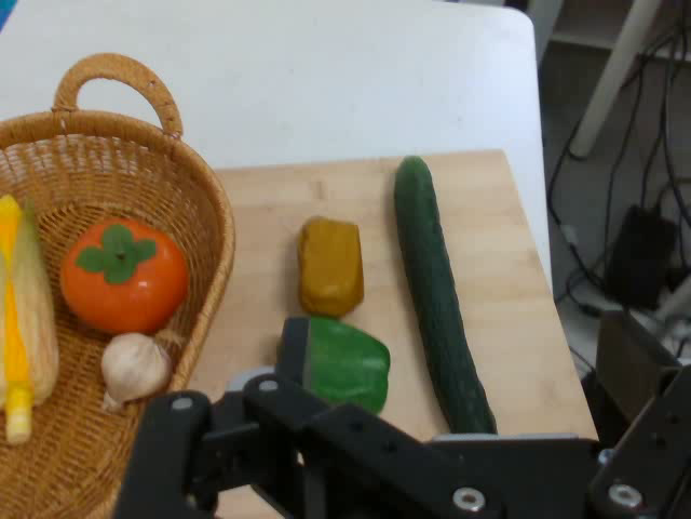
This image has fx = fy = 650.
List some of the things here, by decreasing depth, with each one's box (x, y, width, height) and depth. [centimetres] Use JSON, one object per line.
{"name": "black power adapter", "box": [605, 207, 72, 102], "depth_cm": 125.0}
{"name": "wicker basket", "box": [0, 54, 234, 465], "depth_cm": 57.8}
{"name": "wooden cutting board", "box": [190, 151, 406, 368], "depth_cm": 54.2}
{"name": "yellow vegetable", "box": [299, 217, 65, 100], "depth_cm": 51.8}
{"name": "green cucumber", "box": [394, 157, 103, 277], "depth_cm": 48.7}
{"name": "orange persimmon", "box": [60, 218, 128, 116], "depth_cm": 46.8}
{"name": "yellow vegetable", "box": [0, 196, 58, 248], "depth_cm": 46.2}
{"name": "white garlic bulb", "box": [101, 333, 70, 79], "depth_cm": 45.6}

